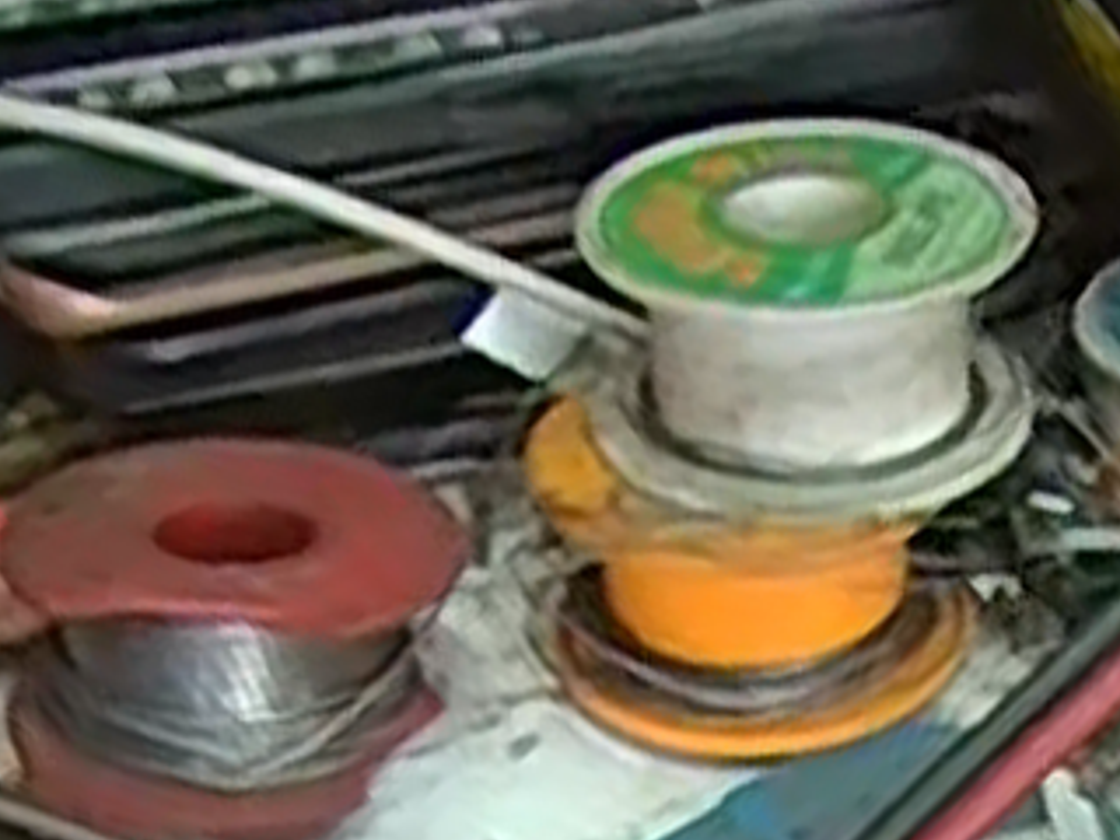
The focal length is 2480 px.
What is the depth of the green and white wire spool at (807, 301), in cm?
30.1
